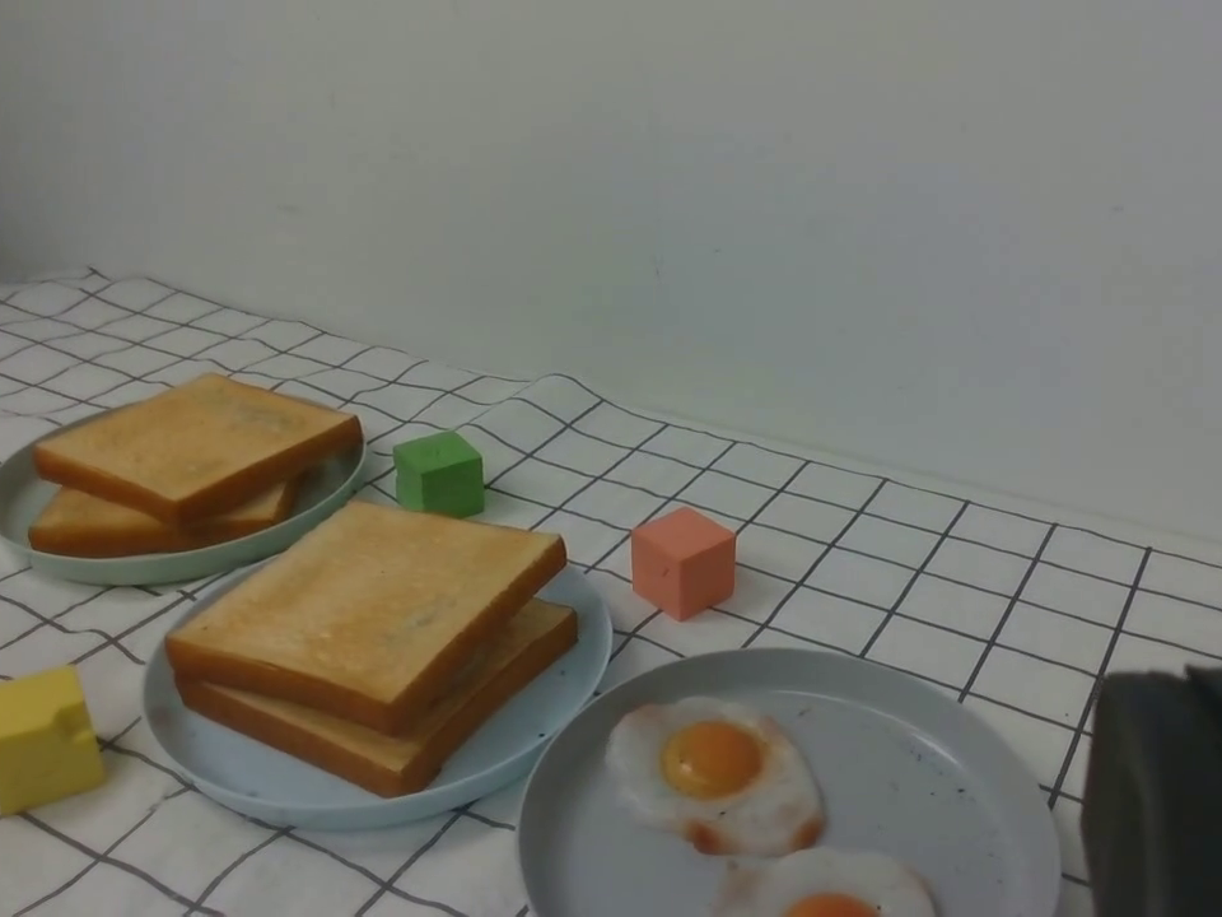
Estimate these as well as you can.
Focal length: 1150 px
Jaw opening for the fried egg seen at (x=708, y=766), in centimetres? 7.6cm
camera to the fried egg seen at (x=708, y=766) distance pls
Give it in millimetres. 436mm
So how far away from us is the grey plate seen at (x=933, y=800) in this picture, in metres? 0.434m
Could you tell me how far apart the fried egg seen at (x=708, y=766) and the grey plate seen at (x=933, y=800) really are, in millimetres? 85mm
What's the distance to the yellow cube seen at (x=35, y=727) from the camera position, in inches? 16.3in
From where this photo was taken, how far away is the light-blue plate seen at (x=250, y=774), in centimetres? 44.1cm
